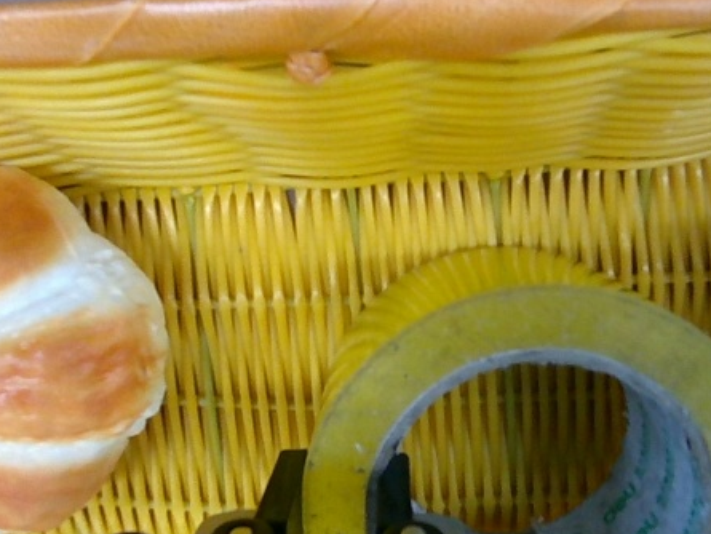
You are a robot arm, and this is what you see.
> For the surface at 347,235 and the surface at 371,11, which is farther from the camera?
Probably the surface at 347,235.
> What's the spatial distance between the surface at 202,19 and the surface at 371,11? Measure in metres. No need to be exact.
Somewhere around 0.03 m.
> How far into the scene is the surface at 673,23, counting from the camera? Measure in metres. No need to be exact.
Maybe 0.11 m.
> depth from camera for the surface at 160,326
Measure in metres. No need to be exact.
It's 0.16 m away.
